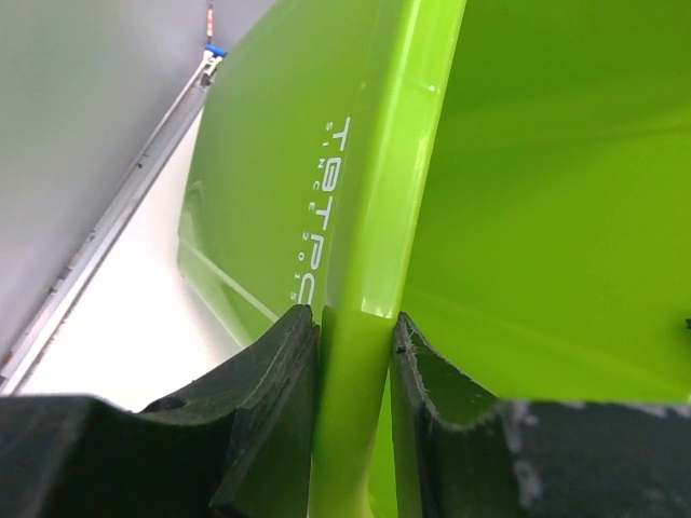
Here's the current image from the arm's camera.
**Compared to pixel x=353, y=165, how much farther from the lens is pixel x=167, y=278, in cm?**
I'd say 39.9 cm.

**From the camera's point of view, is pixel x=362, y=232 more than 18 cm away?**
No

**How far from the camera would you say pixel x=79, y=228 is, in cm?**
Depth: 51.5 cm.

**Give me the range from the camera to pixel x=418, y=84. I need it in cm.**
About 12.5 cm.

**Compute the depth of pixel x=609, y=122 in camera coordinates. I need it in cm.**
Somewhere near 33.1 cm.

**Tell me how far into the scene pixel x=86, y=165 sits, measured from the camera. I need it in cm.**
47.4 cm from the camera.

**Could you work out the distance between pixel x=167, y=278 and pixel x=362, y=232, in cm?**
About 45.5 cm, straight-line.

